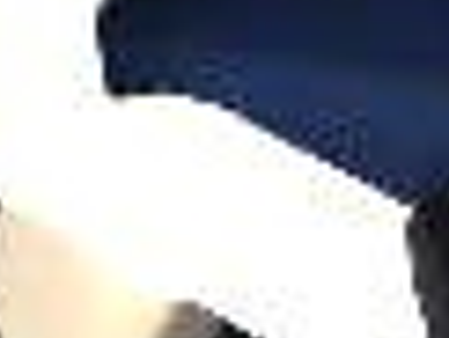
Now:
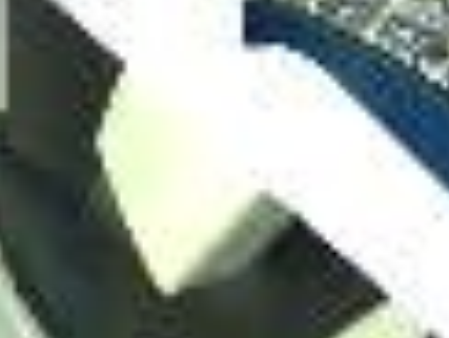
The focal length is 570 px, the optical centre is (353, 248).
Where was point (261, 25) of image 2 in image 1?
[129, 60]
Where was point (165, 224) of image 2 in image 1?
out of view
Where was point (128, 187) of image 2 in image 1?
out of view
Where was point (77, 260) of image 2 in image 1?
out of view
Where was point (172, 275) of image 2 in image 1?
out of view
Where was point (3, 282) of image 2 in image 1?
out of view
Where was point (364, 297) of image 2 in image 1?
out of view
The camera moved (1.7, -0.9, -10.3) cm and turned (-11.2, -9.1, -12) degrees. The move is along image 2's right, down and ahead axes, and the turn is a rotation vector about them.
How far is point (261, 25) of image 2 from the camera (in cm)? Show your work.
Match in image 1: (129, 60)
Lens distortion: too large to triangulate
Estimated depth ≈ 32.8 cm
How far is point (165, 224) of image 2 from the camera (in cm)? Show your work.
Match in image 1: out of view, so can't triangulate
Estimated depth ≈ 110.5 cm
